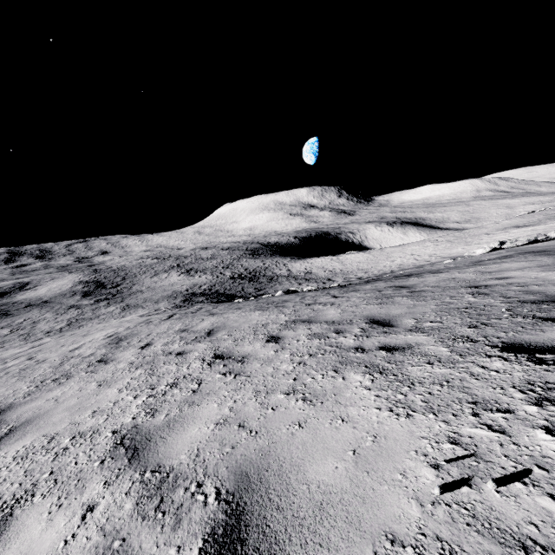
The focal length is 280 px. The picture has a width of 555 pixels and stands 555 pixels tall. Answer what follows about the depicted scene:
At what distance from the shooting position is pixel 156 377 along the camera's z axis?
4633 millimetres

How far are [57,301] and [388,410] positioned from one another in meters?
59.5

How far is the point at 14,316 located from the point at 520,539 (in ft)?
170

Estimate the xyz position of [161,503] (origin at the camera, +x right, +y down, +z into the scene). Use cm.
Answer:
(-80, 156, 192)

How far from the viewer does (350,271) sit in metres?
43.8

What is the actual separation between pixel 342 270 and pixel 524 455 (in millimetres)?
46125

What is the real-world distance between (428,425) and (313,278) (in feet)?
140

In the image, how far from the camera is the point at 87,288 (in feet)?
184

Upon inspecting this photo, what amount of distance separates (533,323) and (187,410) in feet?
14.0

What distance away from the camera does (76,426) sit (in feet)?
11.6

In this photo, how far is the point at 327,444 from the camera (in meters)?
2.10

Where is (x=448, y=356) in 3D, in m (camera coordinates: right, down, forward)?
(1.86, 0.86, 3.01)

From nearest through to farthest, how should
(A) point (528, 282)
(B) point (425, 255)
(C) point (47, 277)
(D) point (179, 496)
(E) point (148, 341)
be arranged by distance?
(D) point (179, 496)
(A) point (528, 282)
(E) point (148, 341)
(B) point (425, 255)
(C) point (47, 277)

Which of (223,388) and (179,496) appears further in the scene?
(223,388)

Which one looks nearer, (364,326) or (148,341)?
(364,326)

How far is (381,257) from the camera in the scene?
47.7m

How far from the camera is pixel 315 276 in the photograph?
4631 cm

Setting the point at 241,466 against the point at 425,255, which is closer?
the point at 241,466

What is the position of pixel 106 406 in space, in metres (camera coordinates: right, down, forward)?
(-2.43, 1.83, 3.94)

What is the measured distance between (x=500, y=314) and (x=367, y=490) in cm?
364

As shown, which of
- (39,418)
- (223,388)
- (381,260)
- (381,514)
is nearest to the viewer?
(381,514)

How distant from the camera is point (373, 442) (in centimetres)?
200

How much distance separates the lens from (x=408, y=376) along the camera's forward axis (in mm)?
2799
